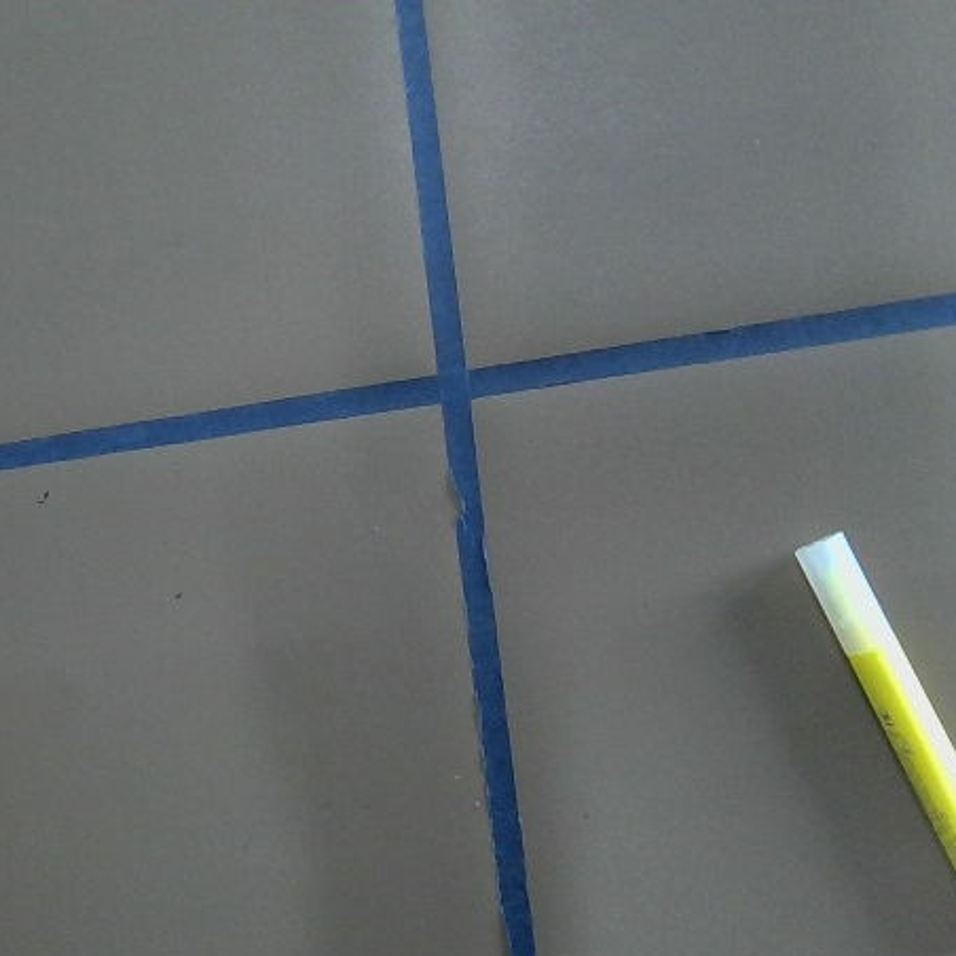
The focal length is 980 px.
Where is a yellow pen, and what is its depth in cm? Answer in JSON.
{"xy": [918, 739], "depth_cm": 29.4}
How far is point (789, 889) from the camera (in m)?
0.310
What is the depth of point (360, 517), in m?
0.341
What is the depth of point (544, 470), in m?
0.329
